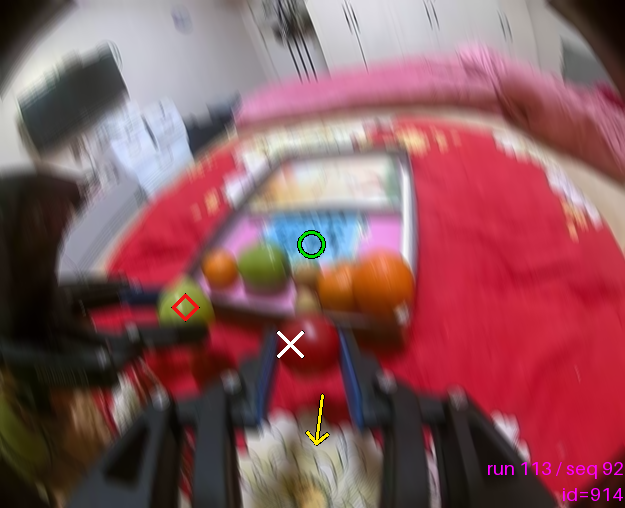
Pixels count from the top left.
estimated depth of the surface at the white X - 10.5 centimetres.
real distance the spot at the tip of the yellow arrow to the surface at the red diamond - 12.7 centimetres.
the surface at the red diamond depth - 13.9 centimetres.
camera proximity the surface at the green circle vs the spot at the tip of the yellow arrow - The spot at the tip of the yellow arrow.
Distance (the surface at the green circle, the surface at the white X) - 16.5 centimetres.
